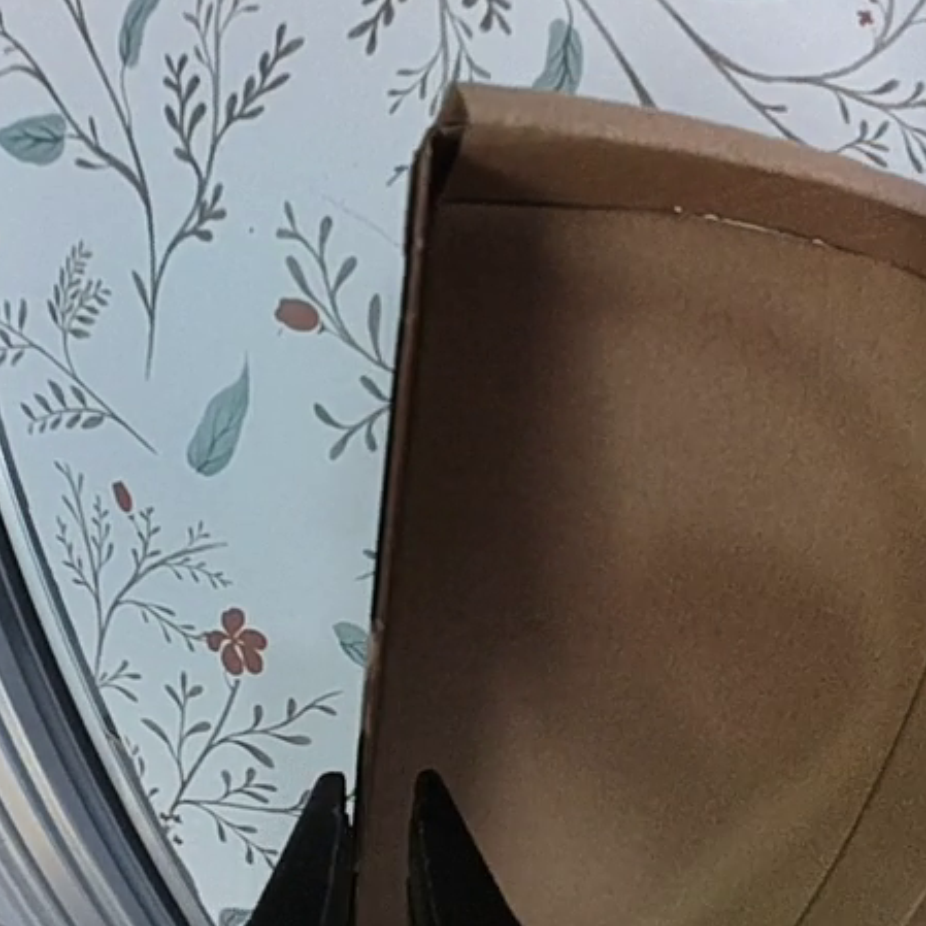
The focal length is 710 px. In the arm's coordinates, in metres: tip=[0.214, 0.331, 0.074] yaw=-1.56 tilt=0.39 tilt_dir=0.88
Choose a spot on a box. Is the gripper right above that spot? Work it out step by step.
Box: pixel (700, 648)
Spot straight below the gripper: (428, 695)
Offset right in the image ≈ 0.050 m
Offset up in the image ≈ 0.006 m
Image right, in the arm's axes = (cos(yaw), sin(yaw)) = (cos(-1.56), sin(-1.56)) = (0.011, -1.000)
Image up, in the arm's axes = (-sin(yaw), cos(yaw)) = (1.000, 0.011)
Move = offset right × image right + offset up × image up = 0.050 × (0.011, -1.000) + 0.006 × (1.000, 0.011) = (0.007, -0.050) m
Goal = tip + move = (0.214, 0.331) + (0.007, -0.050) = (0.221, 0.281) m
Distance to move = √(0.007² + (-0.050)²) = 0.050 m
Lined up (within 0.02 m)? 0.050 ≥ 0.02, so no
